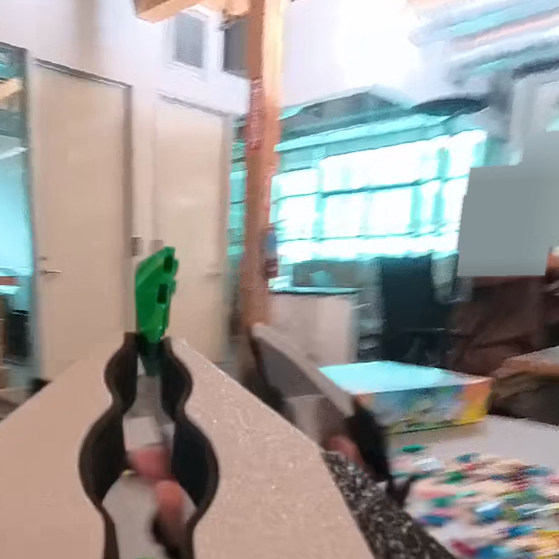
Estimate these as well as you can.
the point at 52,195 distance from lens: 432.3 centimeters
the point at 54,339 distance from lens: 429.7 centimeters
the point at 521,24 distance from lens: 578.3 centimeters
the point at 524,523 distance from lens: 49.6 centimeters
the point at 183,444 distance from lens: 10.2 centimeters
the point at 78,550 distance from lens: 6.7 centimeters
